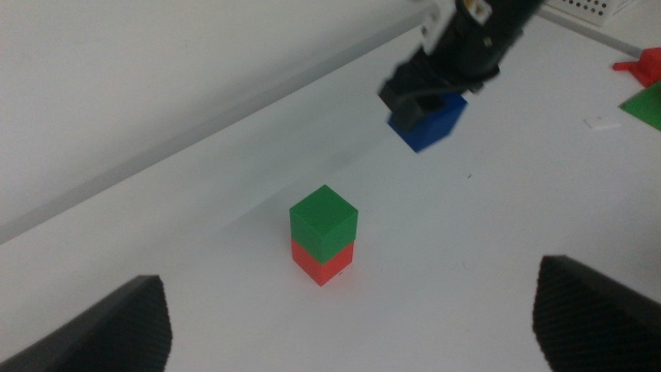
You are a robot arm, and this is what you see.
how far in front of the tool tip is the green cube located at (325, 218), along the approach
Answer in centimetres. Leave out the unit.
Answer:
30.6
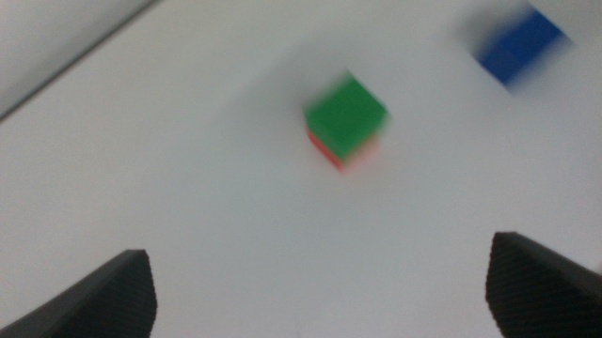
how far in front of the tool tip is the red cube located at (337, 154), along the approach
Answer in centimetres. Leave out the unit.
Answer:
25.5
